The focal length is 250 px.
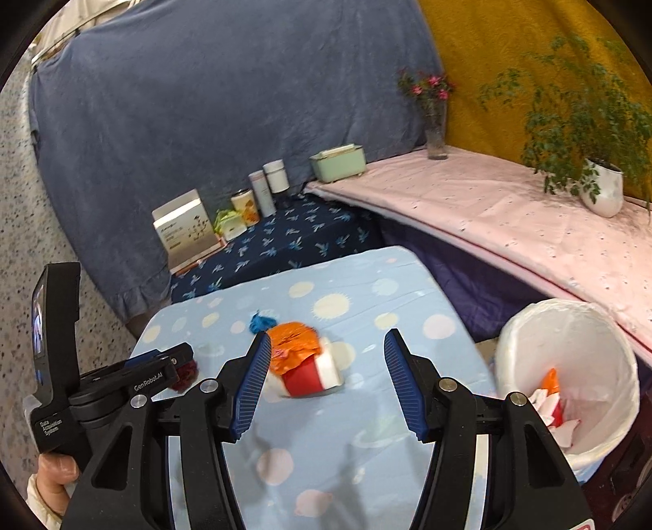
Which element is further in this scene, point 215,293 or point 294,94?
point 294,94

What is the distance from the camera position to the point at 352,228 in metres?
0.830

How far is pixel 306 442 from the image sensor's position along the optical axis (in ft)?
0.788

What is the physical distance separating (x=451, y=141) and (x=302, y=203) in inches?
31.34

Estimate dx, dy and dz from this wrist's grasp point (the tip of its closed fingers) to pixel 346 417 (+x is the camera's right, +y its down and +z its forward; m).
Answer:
(0.020, 0.129, 0.128)

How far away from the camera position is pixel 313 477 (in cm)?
20.2

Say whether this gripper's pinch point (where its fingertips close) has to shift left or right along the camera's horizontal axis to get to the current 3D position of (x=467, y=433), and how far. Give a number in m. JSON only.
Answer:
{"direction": "right", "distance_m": 0.038}

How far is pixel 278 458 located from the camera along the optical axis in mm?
227

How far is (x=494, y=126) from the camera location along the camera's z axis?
0.751 m

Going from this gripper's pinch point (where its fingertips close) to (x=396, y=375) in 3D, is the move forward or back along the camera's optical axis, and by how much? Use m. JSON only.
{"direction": "back", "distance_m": 0.031}

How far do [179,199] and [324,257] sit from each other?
613 mm

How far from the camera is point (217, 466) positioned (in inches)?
1.77

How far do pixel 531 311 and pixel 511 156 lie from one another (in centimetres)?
89.7

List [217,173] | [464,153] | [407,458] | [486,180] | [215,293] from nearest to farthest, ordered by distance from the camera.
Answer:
[407,458]
[215,293]
[486,180]
[217,173]
[464,153]

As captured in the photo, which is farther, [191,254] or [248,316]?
[191,254]

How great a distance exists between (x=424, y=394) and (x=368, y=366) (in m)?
0.249

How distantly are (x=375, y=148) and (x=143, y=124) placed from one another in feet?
3.306

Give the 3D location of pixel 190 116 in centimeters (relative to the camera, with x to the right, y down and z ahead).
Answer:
(-50.4, -57.5, 68.5)

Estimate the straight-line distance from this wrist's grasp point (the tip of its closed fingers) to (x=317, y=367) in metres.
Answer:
0.170

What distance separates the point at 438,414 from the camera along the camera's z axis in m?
0.066

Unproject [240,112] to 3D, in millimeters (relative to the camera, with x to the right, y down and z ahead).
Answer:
(-332, -613, 772)

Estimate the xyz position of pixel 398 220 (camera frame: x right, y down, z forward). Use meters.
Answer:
(0.173, -0.133, 0.600)

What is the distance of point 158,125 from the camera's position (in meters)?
0.638

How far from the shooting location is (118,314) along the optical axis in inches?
28.72

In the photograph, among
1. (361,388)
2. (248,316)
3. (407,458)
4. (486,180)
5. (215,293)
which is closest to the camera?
(407,458)

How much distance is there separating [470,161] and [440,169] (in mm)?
189

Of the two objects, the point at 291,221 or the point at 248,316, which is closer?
the point at 248,316
